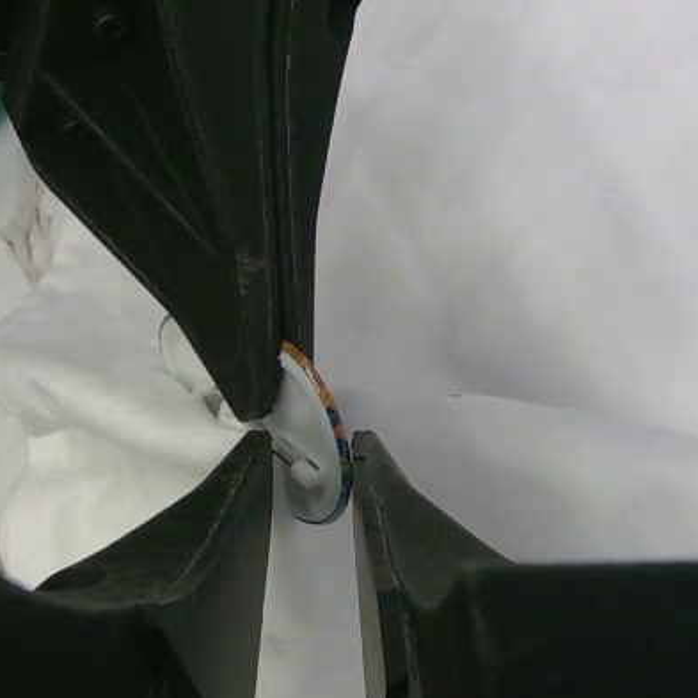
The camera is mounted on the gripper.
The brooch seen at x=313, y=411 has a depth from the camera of 5 inches.
